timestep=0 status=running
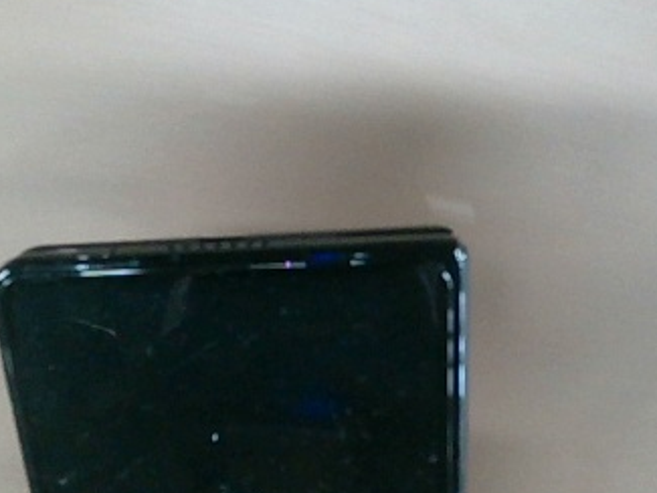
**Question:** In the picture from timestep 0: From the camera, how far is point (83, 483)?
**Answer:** Roughly 124 mm.

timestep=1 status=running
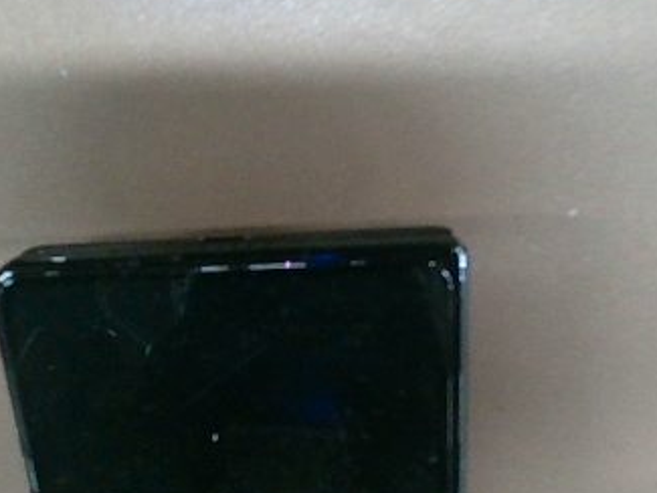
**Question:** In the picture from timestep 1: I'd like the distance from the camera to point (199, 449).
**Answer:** It's about 121 mm away.

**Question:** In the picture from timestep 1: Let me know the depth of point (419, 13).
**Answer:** Roughly 131 mm.

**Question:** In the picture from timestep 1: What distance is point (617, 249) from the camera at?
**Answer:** The camera is 139 mm from point (617, 249).

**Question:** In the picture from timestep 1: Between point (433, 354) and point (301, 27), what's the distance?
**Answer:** Just about 58 mm.

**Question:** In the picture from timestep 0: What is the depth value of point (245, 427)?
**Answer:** 120 mm.

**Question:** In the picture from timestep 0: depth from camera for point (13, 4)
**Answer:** 184 mm.

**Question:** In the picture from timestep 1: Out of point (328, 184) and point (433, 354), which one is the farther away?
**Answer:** I think point (328, 184).

